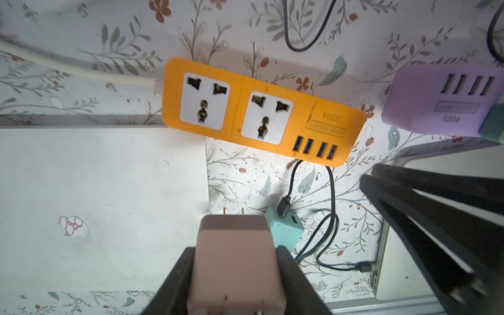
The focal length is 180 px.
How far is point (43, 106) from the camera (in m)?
0.16
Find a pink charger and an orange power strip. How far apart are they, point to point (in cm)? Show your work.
Pink charger: pixel (441, 100), depth ≈ 12.6 cm
Orange power strip: pixel (219, 104), depth ≈ 13.0 cm
Gap in the image plane ≈ 16.0 cm
Depth gap = 13.0 - 12.6 = 0.4 cm
Distance = √(gap in the image plane² + depth gap²) = √(16.0² + 0.4²) = 16.0 cm
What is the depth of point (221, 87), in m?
0.13
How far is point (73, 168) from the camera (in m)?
0.17
